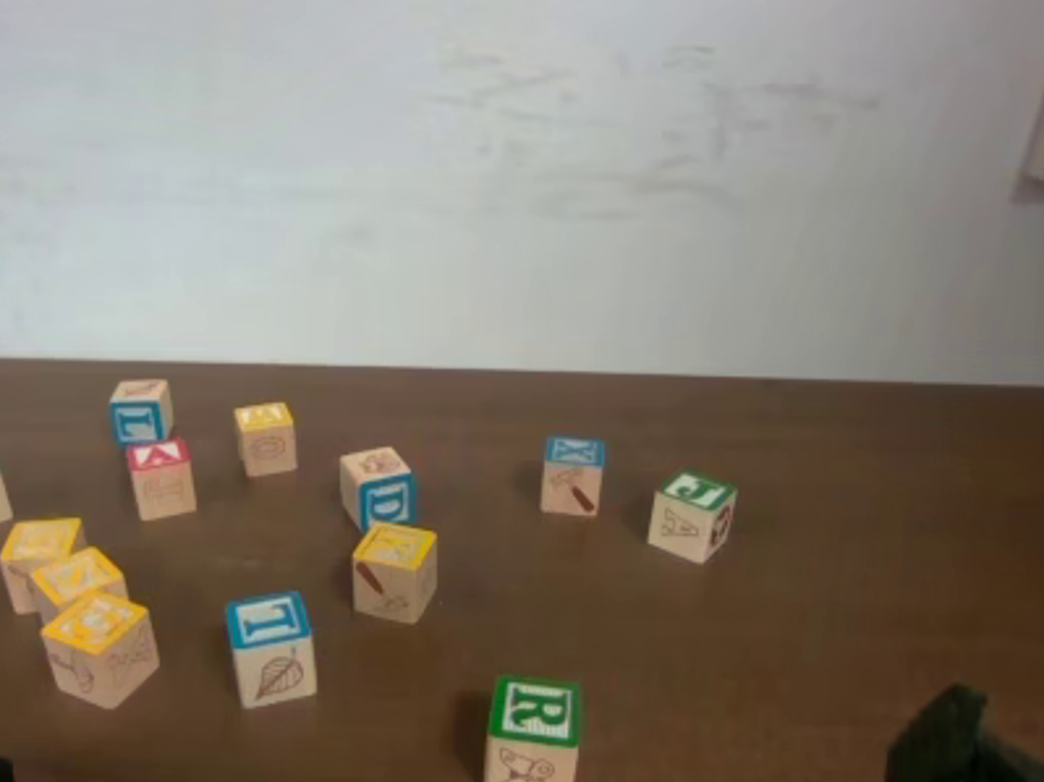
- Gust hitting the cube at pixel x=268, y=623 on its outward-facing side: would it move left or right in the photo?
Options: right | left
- right
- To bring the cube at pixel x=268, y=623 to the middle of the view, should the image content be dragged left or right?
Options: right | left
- right
